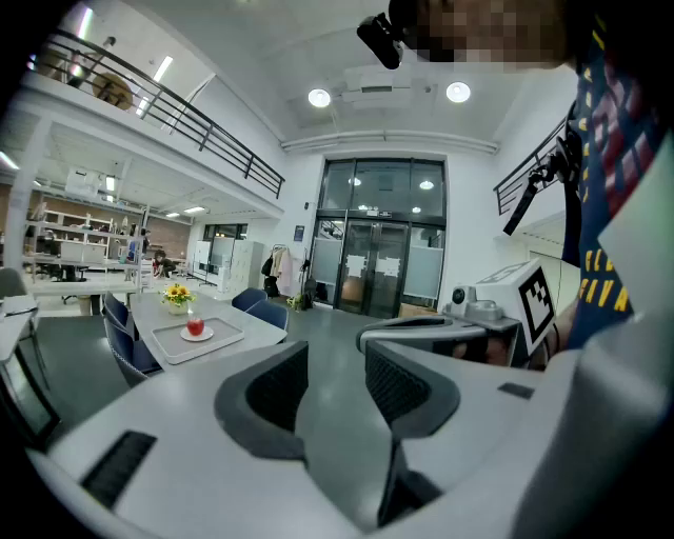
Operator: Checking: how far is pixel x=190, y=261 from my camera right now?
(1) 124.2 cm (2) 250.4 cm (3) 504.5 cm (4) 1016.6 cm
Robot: 3
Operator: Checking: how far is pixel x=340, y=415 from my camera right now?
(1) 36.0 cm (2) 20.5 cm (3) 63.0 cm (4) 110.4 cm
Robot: 4
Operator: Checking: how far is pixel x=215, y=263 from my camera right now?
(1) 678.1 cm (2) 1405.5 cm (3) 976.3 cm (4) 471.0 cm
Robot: 4
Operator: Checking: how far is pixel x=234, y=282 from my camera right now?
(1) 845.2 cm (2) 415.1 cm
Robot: 2
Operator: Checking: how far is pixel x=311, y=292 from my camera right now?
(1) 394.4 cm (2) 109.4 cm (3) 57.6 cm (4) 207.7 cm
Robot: 1
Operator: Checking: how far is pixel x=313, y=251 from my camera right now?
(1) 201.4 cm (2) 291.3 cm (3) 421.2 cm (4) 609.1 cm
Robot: 3
